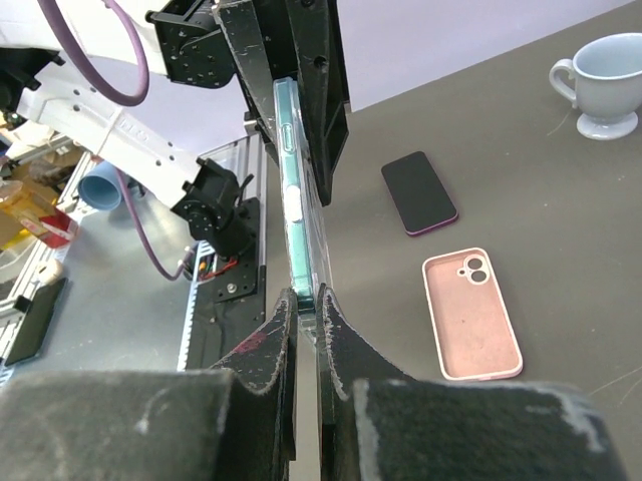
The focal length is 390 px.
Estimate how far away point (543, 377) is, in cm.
36.2
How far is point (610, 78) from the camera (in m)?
0.425
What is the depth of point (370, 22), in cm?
67.0
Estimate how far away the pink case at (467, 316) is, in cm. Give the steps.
Physical size ≈ 7.7 cm
Endpoints: (432, 324), (506, 309)
Size in the image = √((506 - 432)² + (324 - 309)²) = 76 px
Distance = focal length · physical size / size in the image = 390 · 7.7 / 76 = 39.5 cm
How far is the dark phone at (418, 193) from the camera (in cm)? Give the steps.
Physical size ≈ 6.7 cm
Endpoints: (395, 203), (441, 184)
Size in the image = √((441 - 395)² + (203 - 184)²) = 50 px
Distance = focal length · physical size / size in the image = 390 · 6.7 / 50 = 52.3 cm
